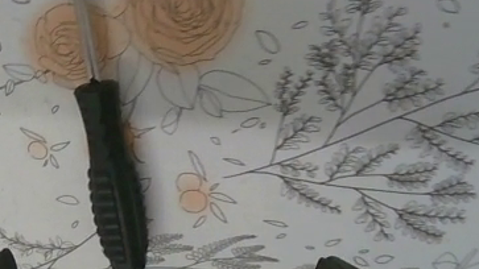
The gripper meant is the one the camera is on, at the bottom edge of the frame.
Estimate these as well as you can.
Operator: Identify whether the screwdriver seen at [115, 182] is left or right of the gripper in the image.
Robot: Left.
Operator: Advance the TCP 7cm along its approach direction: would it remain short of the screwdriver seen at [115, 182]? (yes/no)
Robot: No.
